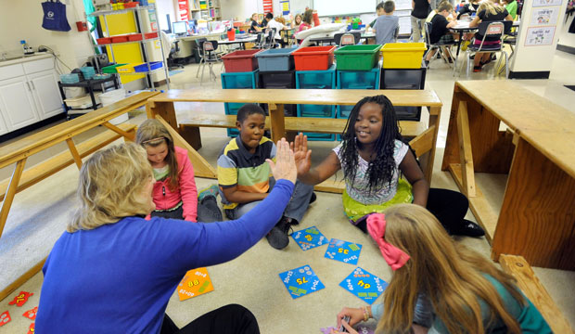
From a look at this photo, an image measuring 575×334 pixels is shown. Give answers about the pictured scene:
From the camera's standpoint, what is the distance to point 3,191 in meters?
2.46

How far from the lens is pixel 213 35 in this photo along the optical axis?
30.7 feet

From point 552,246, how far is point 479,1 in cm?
888

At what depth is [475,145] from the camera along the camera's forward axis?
292cm

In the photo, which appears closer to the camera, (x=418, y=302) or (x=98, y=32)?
(x=418, y=302)

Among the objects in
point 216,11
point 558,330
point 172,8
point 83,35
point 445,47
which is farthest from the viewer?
point 216,11

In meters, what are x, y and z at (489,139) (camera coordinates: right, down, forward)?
(1.63, -0.22, 2.87)

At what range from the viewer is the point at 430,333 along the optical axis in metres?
1.04

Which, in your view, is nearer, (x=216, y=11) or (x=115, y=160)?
(x=115, y=160)

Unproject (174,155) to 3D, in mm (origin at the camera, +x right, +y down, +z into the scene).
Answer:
(-695, -72, 2188)

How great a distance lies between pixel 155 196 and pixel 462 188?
2.19 m

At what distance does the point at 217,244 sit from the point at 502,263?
165 centimetres

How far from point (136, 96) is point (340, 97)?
2.08 metres

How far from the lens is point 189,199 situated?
2248mm

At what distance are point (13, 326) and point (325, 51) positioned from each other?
3.16 meters

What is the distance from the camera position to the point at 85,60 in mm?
5688

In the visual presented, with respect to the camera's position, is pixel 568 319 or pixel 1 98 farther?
pixel 1 98

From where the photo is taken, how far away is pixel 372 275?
76.4 inches

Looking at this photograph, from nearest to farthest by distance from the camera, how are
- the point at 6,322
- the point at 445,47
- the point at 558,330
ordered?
1. the point at 558,330
2. the point at 6,322
3. the point at 445,47

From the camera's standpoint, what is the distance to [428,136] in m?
2.52

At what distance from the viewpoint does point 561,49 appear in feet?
28.7

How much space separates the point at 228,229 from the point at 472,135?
2.52 m

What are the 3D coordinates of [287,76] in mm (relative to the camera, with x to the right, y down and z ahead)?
(-5, -977, 3832)
